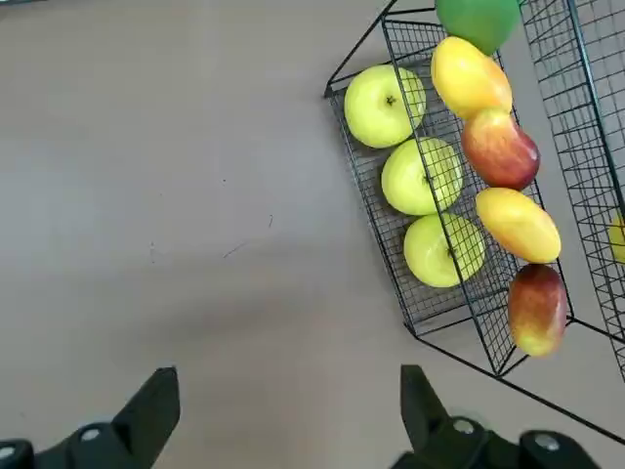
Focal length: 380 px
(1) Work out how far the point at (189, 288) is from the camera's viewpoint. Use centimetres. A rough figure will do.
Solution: 61 cm
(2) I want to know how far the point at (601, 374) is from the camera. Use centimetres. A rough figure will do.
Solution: 64 cm
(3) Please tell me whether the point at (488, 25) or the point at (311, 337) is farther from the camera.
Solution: the point at (311, 337)
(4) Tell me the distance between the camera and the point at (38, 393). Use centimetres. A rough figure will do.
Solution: 62 cm
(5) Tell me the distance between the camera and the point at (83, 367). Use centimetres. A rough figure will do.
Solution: 62 cm
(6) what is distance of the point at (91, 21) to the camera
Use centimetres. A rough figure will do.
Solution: 57 cm
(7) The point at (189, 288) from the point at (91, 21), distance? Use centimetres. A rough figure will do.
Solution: 44 cm
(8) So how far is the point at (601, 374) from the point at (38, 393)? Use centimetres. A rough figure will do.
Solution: 94 cm
